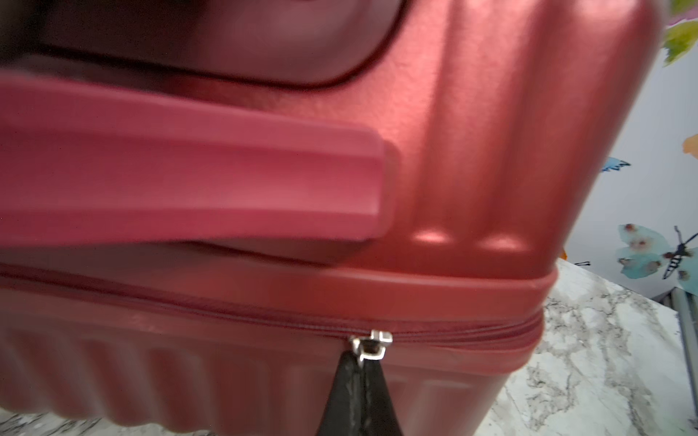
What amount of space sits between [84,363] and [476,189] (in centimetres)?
18.6

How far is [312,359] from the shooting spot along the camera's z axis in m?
0.101

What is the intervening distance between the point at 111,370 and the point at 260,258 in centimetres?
10.7

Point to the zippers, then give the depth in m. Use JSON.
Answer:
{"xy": [227, 314], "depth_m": 0.094}

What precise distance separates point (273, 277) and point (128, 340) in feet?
0.249

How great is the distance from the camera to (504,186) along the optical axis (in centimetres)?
7.2

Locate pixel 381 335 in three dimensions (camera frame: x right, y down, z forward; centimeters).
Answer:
(1.1, 3.9, 9.0)

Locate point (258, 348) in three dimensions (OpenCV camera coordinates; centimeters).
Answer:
(-3.9, 4.9, 10.1)

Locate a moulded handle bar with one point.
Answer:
[189,181]

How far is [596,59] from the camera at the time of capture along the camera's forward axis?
6.0cm

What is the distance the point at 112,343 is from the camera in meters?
0.105

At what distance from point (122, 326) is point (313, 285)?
0.261 ft

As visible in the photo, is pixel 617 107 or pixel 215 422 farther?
pixel 215 422

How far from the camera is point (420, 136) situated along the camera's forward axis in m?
0.066

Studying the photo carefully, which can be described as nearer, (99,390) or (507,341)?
(507,341)

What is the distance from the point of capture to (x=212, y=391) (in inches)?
4.89

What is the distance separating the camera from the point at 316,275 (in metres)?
0.084

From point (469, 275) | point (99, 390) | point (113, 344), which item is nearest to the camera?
point (469, 275)

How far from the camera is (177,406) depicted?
13.5 centimetres
